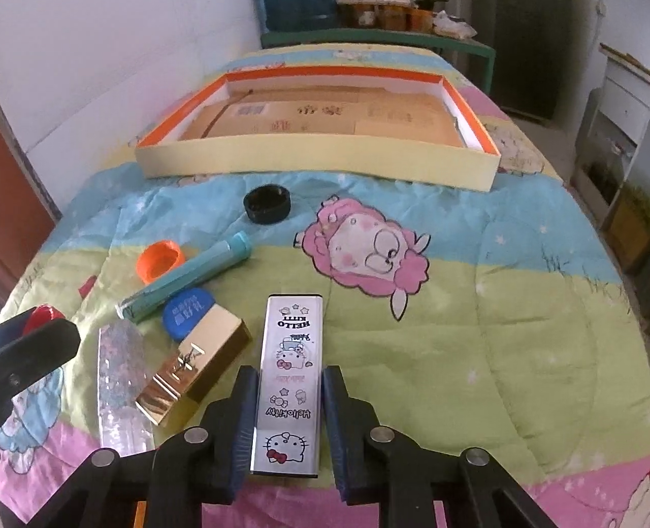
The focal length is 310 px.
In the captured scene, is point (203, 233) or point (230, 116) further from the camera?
point (230, 116)

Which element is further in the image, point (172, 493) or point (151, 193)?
point (151, 193)

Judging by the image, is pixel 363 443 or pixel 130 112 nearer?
pixel 363 443

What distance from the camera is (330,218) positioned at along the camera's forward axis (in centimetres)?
19.7

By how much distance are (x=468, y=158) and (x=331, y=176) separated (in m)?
0.101

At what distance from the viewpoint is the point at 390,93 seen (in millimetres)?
353

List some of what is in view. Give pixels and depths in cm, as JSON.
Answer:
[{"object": "white Hello Kitty box", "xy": [290, 378], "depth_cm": 11.3}]

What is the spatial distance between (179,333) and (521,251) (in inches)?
8.25

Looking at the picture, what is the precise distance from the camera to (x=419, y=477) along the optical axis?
0.194ft

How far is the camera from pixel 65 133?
23.1 centimetres

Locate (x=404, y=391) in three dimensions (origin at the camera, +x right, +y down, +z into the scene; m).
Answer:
(0.036, 0.054, 0.125)

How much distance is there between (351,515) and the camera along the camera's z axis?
0.298 feet

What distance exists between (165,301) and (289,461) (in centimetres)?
10.5

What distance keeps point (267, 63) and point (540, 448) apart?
0.686 meters

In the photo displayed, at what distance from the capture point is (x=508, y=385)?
0.405ft

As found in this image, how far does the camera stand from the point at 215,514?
0.295 ft

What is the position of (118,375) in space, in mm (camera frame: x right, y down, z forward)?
(-94, 50, 114)

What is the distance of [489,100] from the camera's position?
381 millimetres
